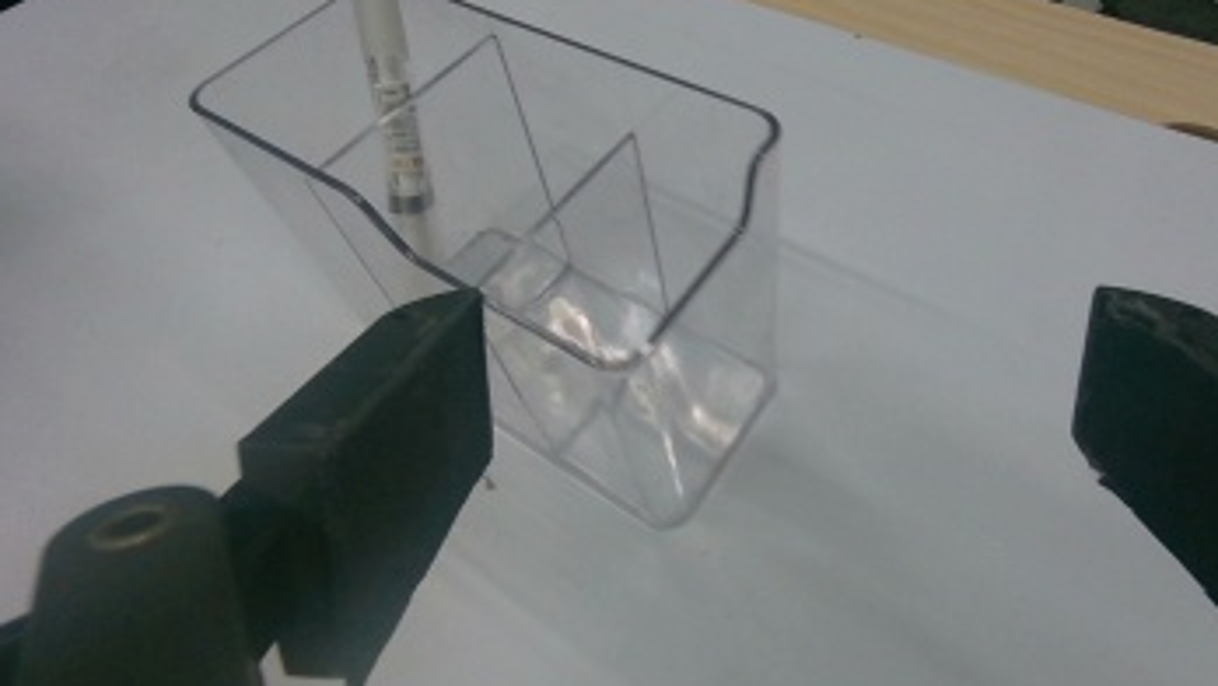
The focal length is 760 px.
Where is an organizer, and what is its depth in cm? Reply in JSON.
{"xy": [743, 267], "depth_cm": 17.4}
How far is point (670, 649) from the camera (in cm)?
19.7
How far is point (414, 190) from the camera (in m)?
0.21
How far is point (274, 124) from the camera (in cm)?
19.2
